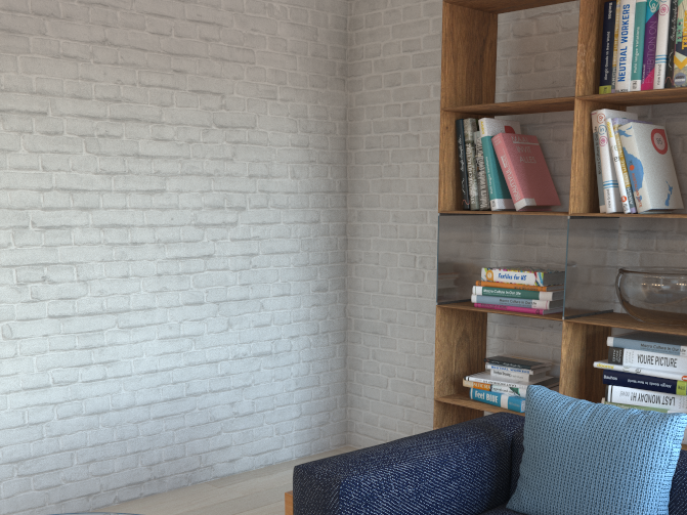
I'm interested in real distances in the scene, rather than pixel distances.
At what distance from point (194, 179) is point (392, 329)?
1.28m

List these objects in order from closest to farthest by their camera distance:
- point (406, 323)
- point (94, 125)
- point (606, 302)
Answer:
point (606, 302), point (94, 125), point (406, 323)

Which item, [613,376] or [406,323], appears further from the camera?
[406,323]

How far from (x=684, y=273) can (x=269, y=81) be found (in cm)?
226

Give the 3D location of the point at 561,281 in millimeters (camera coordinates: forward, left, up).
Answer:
(3701, -903, -98)

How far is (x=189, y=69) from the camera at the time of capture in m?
4.23

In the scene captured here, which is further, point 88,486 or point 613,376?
point 88,486

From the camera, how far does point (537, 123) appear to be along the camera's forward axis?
159 inches

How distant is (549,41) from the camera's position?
13.0ft

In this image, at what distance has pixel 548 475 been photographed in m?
2.62

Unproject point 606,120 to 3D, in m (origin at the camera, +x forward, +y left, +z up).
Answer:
(3.39, -0.97, 0.50)

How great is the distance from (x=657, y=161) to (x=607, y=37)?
0.49 meters

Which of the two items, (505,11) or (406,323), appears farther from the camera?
(406,323)

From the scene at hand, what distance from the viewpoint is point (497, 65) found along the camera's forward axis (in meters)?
4.18

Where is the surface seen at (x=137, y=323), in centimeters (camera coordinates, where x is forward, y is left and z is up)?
(408, 93, -30)

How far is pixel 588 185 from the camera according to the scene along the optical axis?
3.50 meters

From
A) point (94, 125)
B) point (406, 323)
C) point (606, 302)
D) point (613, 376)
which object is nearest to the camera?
point (613, 376)

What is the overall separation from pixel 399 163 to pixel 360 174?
0.29 metres

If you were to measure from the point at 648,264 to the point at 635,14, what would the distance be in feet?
3.15

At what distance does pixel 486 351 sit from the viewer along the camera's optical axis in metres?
4.27

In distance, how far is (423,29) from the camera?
4498 millimetres

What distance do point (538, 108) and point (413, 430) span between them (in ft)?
5.95

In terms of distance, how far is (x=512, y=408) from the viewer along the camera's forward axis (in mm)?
3709
